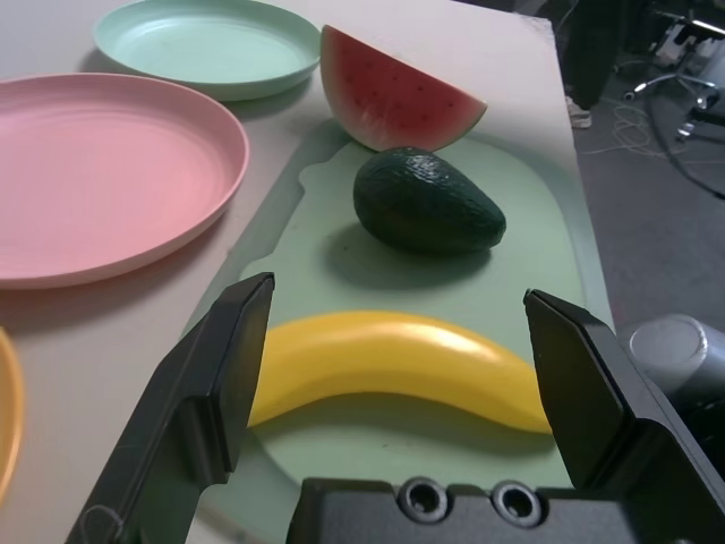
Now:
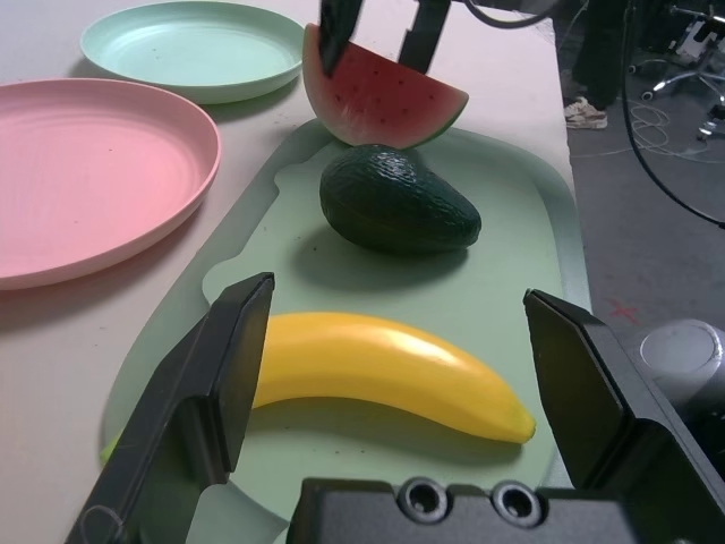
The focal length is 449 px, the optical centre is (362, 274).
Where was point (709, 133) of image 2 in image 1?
[688, 134]
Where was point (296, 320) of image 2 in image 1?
[344, 319]
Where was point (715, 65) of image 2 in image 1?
[693, 68]
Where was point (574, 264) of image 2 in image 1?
[591, 264]
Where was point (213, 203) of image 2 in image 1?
[241, 203]
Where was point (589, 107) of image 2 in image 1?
[574, 106]
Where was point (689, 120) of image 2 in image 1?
[668, 121]
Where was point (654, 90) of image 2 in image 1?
[635, 90]
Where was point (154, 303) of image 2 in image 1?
[193, 301]
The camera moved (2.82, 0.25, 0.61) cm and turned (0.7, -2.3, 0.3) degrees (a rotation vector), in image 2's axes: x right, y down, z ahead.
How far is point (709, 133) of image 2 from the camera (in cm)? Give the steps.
Match in image 1: (688, 134)
Lens distortion: small
Without the rotation = (688, 134) rotated by (-0.7, 2.3, -0.3) degrees = (714, 134)
Parallax in x = 714 - 709 = 5 px, too small to triangulate
Depth: about 219.0 cm
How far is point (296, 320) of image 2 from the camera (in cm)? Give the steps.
Match in image 1: (344, 319)
Lens distortion: small
Without the rotation = (344, 319) rotated by (-0.7, 2.3, -0.3) degrees = (362, 325)
Parallax in x = 362 - 296 = 66 px
Pixels from centre = 362 - 362 = 0 px
Depth = (focal length * move right - pixels from centre * move ahead) / parallax = (449 * 2.82 - 0 * 0.61) / 66 = (1266.18 - 0) / 66 = 1266.18 / 66 = 19.2 cm
